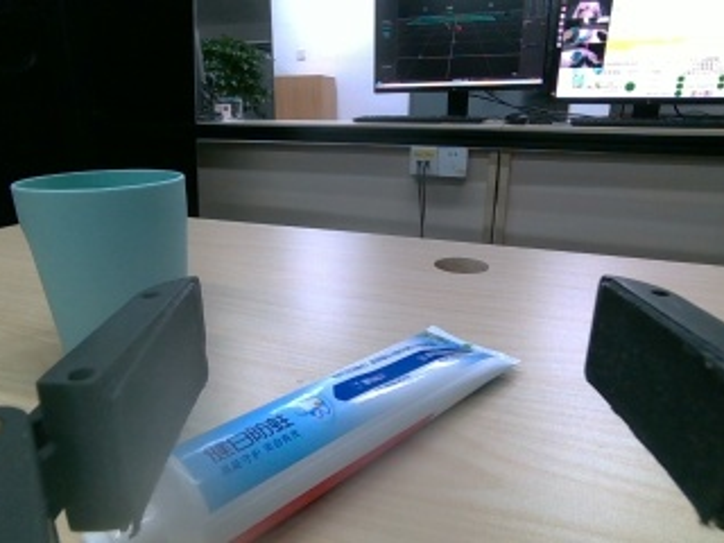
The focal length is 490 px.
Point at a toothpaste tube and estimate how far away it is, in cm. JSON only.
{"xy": [250, 469], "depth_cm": 15.2}
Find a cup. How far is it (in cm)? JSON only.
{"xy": [102, 218], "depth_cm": 23.6}
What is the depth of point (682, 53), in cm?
141.4
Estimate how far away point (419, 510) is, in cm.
17.6
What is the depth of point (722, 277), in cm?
42.4
